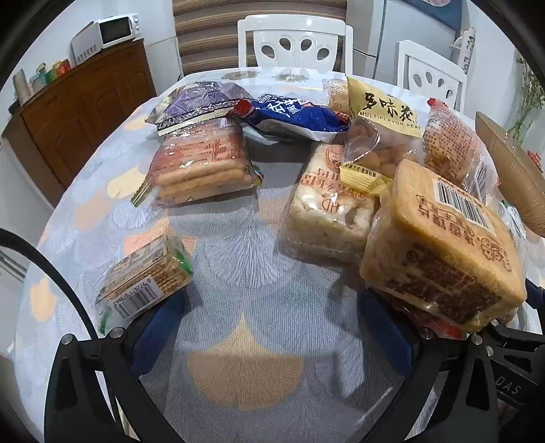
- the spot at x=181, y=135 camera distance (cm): 13.8
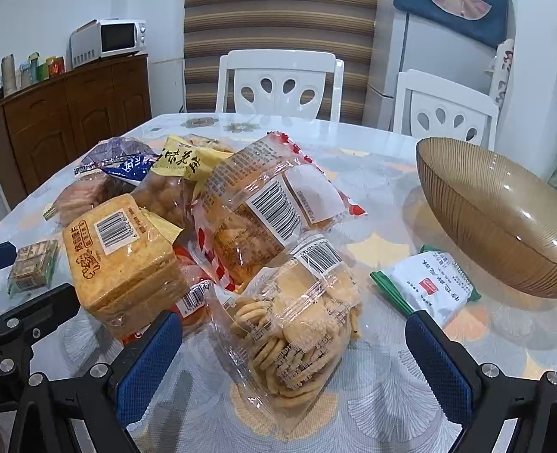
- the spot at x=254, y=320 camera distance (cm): 11.8
